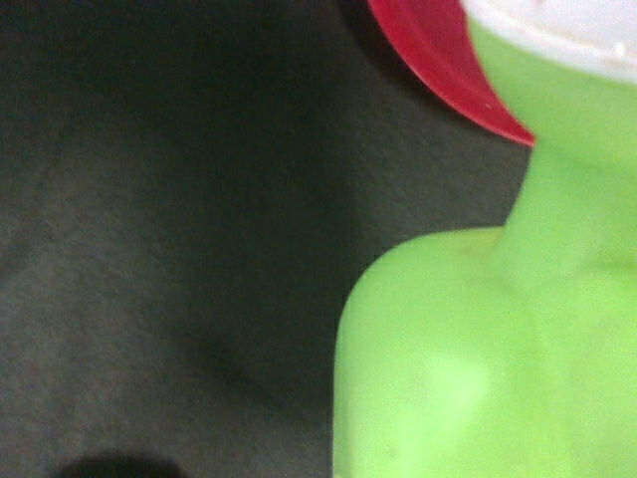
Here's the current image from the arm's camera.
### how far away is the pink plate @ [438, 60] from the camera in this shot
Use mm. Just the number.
226

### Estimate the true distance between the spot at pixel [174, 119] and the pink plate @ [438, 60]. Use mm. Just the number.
103

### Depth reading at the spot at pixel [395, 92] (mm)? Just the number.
235

